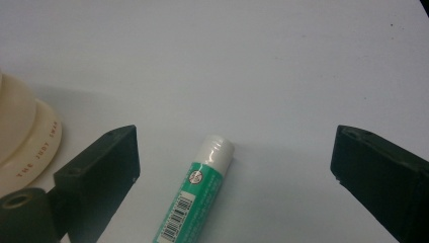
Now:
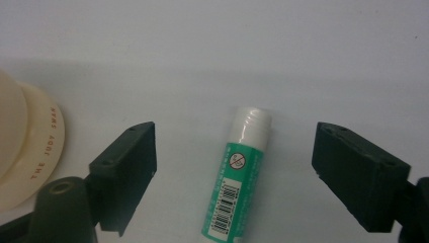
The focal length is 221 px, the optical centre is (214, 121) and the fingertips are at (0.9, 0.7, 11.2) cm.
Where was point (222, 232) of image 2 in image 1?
[168, 239]
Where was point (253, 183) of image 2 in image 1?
[207, 200]
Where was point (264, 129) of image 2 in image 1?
[226, 154]
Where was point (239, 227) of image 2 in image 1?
[186, 238]
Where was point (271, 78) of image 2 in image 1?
[243, 118]
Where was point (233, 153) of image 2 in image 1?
[193, 170]
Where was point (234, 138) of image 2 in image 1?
[198, 159]
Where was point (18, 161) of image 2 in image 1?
[7, 163]
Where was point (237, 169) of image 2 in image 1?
[194, 184]
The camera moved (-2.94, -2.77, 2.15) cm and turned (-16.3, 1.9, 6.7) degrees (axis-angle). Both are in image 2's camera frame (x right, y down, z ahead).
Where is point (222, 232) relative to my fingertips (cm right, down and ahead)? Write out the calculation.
In image 1: (168, 239)
Lens distortion: small
With the camera's turn undone = (168, 239) rotated by (16.3, -1.9, -6.7) degrees = (175, 172)
Parallax in y = 172 - 232 = -60 px
Pixels from centre = 172 - 121 = 51 px
Depth = (focal length · move down - pixels from centre · move ahead) / parallax = (221 · (-2.77) - 51 · 2.15) / (-60) = (-612.17 - 109.65) / (-60) = -721.82 / (-60) = 12.0 cm
Right of the camera = (x - centre x) · depth / focal length = (222 - 214) · 12.0 / 221 = 0.4 cm
Down from the camera = (y - centre y) · depth / focal length = (232 - 121) · 12.0 / 221 = 6.0 cm
From the fingertips = (right, down, depth) - fingertips = (0.4, 6.0, 12.0) - (0.9, 0.7, 11.2) = (-0.5, 5.3, 0.8) cm
If I closed now, would that point be between the fingertips? no
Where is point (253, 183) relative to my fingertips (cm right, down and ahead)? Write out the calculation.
In image 1: (207, 200)
Lens distortion: small
With the camera's turn undone = (207, 200) rotated by (16.3, -1.9, -6.7) degrees = (205, 135)
Parallax in x = 205 - 253 = -48 px
Pixels from centre = 205 - 214 = -9 px
Depth = (focal length · move right - pixels from centre · move ahead) / parallax = (221 · (-2.94) - (-9) · 2.15) / (-48) = (-649.74 - (-19.35)) / (-48) = -630.39 / (-48) = 13.1 cm
Right of the camera = (x - centre x) · depth / focal length = (253 - 214) · 13.1 / 221 = 2.3 cm
Down from the camera = (y - centre y) · depth / focal length = (183 - 121) · 13.1 / 221 = 3.7 cm
From the fingertips = (right, down, depth) - fingertips = (2.3, 3.7, 13.1) - (0.9, 0.7, 11.2) = (1.4, 3.0, 1.9) cm
If I closed now, would that point be between the fingertips? no
